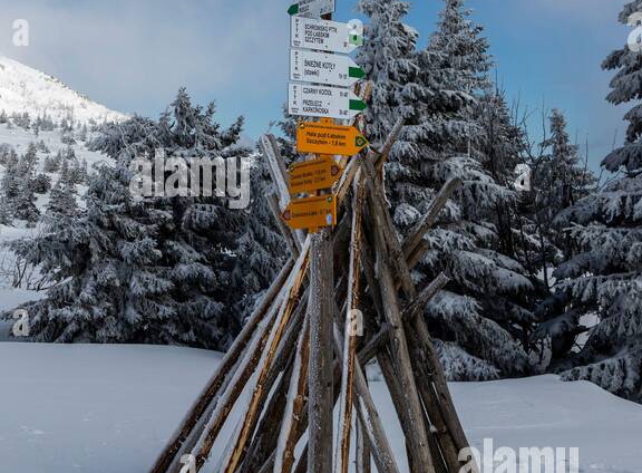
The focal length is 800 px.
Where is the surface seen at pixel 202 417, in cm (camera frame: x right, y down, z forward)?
(-106, 160, 701)

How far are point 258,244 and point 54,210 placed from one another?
5.64 m

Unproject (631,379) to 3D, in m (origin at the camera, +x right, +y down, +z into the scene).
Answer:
(5.73, 2.69, 16.26)

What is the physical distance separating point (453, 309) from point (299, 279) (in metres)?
11.9

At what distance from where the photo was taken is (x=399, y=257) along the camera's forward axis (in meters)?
6.76

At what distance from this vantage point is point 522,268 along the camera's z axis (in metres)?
20.9

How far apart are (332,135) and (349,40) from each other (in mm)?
755

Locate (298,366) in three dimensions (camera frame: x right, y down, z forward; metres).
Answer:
(-0.19, 1.00, 6.21)

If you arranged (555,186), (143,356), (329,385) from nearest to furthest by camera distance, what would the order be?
(329,385) < (143,356) < (555,186)

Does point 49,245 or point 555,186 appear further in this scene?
point 555,186

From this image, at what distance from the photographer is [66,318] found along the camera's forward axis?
1992cm

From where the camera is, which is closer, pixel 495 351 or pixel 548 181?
pixel 495 351

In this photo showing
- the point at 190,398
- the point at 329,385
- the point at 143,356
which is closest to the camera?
the point at 329,385

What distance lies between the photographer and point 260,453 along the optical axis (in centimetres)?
653

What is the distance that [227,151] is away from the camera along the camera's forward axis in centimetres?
2179

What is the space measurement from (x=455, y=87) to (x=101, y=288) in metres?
10.1

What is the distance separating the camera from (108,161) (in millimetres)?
21513

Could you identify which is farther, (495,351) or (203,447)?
(495,351)

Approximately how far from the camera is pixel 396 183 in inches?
736

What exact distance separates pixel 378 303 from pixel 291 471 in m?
1.51

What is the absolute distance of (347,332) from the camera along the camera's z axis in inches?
244

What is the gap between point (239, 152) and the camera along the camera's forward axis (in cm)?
2208

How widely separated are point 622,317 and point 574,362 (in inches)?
94.9
